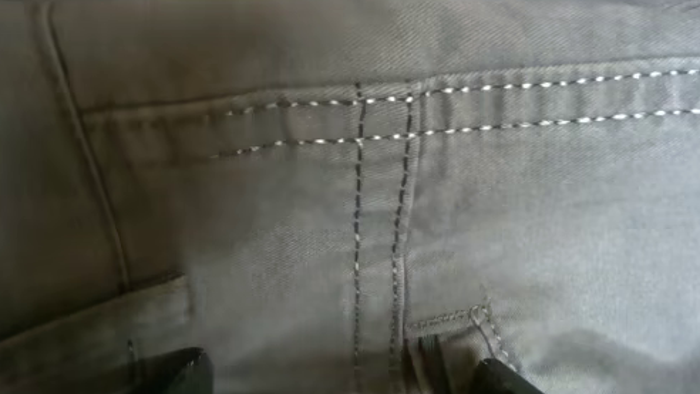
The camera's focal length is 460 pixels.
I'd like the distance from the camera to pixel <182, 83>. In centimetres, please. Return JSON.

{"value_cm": 8.7}

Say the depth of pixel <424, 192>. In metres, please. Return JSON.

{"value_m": 0.093}

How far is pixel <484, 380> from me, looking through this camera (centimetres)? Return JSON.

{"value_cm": 8.7}

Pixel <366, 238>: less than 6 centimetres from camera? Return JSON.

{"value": false}

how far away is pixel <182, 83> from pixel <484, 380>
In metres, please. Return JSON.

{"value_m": 0.080}

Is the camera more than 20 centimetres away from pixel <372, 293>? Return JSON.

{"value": false}

